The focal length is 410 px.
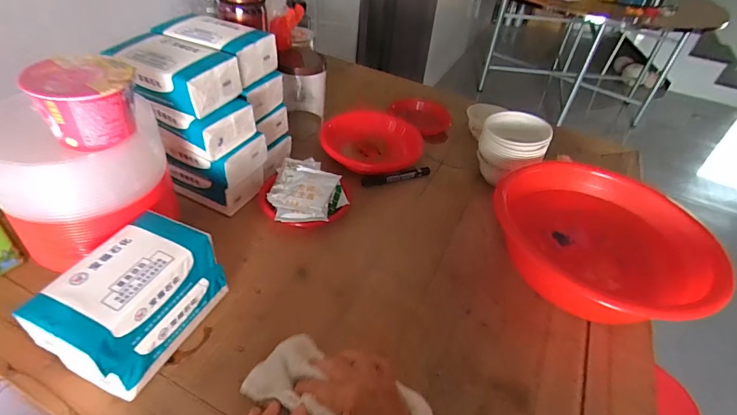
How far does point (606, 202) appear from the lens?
0.672 m

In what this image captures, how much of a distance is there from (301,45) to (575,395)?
0.751 metres

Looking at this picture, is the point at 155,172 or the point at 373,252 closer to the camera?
the point at 155,172

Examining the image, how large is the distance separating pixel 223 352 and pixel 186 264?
11.9 centimetres

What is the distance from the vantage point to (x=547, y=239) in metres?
0.640

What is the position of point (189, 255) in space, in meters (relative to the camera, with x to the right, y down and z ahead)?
(-0.189, 0.051, 0.435)

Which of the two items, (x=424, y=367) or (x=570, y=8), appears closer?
(x=424, y=367)

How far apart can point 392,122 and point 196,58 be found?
38.1 cm

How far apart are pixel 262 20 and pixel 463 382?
0.632 metres

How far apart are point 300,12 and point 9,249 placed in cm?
62.0

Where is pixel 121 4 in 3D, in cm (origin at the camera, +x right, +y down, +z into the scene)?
(-49.7, -40.8, 83.0)

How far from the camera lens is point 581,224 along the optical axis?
0.657m

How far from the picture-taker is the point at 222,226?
2.030ft

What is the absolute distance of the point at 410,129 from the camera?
79.0cm

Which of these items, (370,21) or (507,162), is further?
(370,21)

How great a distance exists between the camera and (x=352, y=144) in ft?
2.571

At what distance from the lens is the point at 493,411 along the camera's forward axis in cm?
44.3

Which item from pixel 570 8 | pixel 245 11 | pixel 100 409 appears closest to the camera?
pixel 100 409

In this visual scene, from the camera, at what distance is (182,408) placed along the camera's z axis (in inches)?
16.81

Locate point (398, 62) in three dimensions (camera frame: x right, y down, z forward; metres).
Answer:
(0.191, -0.908, 2.589)

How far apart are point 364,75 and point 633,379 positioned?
88.9cm

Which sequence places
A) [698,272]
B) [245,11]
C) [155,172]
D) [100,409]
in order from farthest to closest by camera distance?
[245,11]
[698,272]
[155,172]
[100,409]

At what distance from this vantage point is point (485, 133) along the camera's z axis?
739mm
